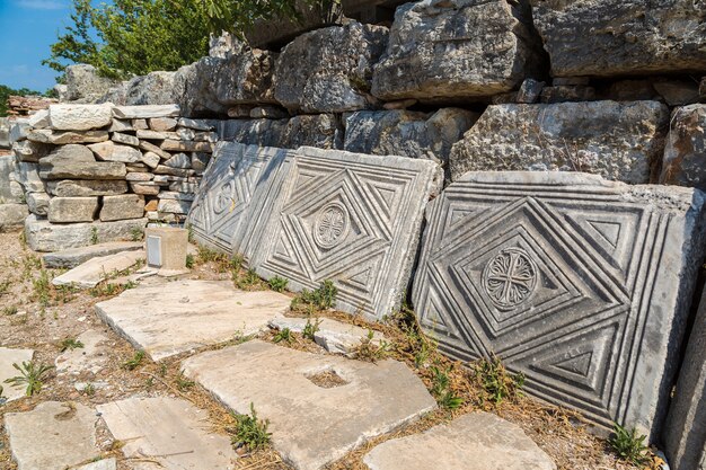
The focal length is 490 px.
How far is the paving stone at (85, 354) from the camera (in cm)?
242.3
